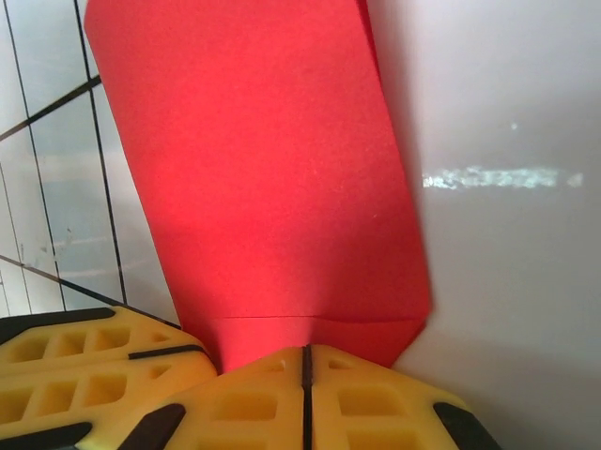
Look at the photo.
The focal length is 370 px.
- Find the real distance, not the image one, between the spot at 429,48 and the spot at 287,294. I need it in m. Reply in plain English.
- I'd say 0.064m.
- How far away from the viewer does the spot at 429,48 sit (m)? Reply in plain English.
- Around 0.064m.
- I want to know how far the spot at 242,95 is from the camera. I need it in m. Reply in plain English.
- Maybe 0.093m.
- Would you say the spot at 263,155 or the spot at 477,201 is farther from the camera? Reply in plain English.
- The spot at 263,155 is further away.
